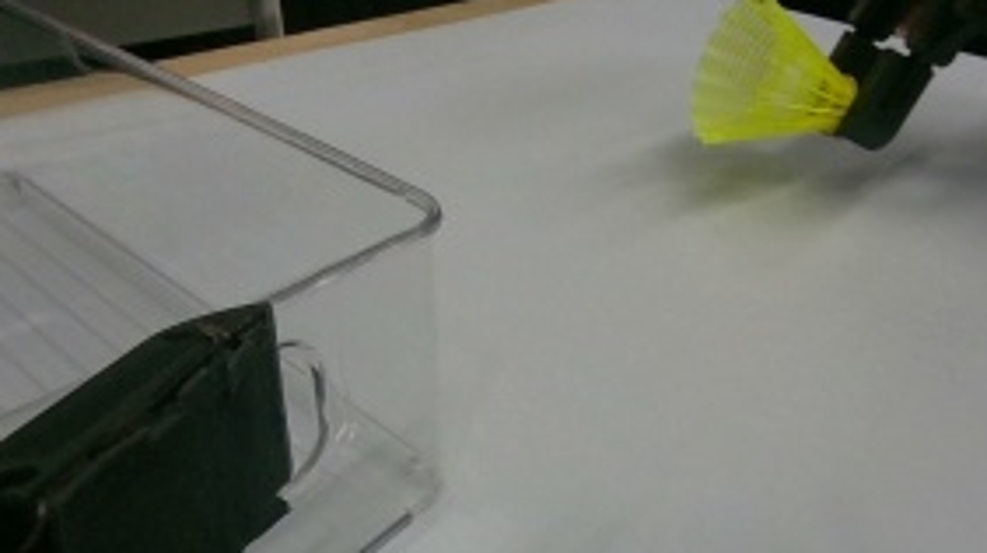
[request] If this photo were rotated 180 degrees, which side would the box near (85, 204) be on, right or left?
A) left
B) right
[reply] B
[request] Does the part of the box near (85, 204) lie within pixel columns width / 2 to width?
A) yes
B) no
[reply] B
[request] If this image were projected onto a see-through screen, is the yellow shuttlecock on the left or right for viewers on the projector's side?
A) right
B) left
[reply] A
